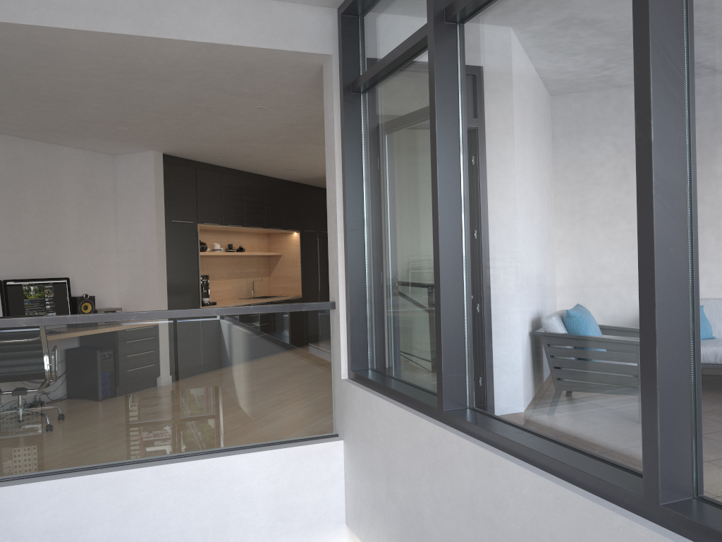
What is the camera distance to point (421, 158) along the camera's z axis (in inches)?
129

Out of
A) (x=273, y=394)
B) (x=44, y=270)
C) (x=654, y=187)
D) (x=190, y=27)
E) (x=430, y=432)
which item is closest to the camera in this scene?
(x=654, y=187)

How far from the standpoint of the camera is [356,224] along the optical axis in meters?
4.04

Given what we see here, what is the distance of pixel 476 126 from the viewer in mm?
2776

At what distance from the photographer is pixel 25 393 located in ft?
11.5

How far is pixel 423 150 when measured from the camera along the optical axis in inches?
129

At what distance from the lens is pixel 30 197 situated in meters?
6.36

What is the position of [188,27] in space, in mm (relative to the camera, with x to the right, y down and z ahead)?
(-1025, -1444, 3717)

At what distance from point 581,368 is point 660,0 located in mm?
1188

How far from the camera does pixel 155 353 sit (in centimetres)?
375

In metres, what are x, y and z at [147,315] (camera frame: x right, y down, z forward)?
(-1.27, 0.26, 3.71)

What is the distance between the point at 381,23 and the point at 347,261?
1.46m

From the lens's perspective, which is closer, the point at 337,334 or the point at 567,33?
the point at 567,33

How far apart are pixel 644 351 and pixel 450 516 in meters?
1.38

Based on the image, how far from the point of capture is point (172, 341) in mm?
3784

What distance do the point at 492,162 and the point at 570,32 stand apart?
0.63 metres

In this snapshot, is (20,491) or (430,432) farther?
(20,491)

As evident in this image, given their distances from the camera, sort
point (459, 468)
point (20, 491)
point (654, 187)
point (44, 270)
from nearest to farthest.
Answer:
point (654, 187) < point (459, 468) < point (20, 491) < point (44, 270)

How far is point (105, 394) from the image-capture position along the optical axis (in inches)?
144

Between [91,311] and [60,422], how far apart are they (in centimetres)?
336

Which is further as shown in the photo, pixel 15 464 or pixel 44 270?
pixel 44 270

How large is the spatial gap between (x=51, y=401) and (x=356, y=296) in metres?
1.88

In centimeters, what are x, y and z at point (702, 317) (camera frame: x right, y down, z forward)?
(95, 13, 173)
